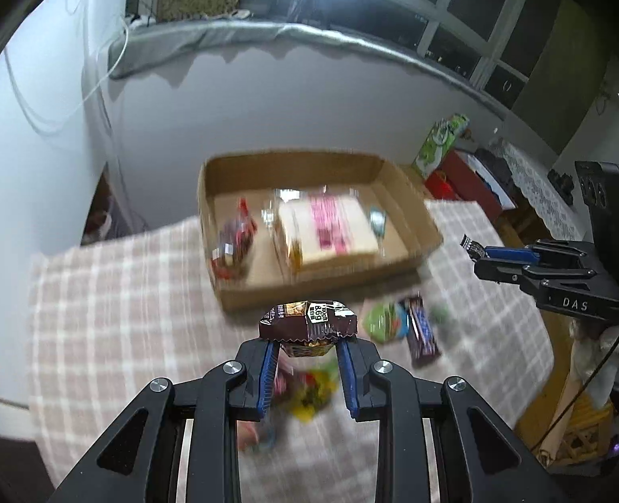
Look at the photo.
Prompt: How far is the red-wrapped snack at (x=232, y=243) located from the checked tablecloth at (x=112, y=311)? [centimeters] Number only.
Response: 15.6

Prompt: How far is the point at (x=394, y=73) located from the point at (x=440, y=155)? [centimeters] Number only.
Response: 38.9

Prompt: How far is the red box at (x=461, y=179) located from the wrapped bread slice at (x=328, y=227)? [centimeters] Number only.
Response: 77.2

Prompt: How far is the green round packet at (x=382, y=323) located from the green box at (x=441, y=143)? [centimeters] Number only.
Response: 85.4

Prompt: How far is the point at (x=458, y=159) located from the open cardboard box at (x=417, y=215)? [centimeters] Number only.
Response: 66.3

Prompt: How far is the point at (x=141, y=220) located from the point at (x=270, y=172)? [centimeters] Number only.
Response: 67.6

